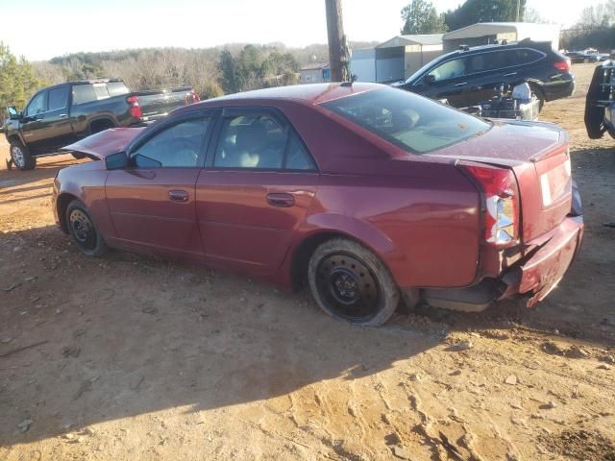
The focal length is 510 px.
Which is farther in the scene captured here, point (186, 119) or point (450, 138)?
point (186, 119)

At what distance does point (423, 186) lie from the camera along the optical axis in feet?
9.71

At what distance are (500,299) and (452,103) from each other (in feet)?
30.0

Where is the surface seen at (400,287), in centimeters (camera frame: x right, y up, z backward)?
(59, -37, -327)

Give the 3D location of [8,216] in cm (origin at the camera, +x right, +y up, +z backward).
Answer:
(-456, 21, -780)

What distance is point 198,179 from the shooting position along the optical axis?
4055 millimetres

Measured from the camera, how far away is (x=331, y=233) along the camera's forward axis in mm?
3451

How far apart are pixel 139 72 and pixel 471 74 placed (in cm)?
3224

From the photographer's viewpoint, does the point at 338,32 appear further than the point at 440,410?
Yes

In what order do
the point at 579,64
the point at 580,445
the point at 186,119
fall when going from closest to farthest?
1. the point at 580,445
2. the point at 186,119
3. the point at 579,64

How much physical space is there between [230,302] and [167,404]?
4.25 feet

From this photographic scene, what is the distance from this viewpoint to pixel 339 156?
332 centimetres

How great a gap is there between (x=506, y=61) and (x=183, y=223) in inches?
382

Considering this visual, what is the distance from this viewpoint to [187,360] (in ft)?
11.2

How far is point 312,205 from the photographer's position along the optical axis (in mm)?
3389

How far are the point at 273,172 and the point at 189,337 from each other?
4.41ft

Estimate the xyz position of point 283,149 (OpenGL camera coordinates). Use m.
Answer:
(-0.17, 0.58, -3.62)

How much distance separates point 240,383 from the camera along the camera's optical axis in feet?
10.2

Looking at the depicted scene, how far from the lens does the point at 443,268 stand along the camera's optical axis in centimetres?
301

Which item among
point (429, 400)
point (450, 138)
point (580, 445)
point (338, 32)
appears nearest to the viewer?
point (580, 445)

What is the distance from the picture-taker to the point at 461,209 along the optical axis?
9.28 feet

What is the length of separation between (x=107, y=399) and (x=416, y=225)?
2141 millimetres
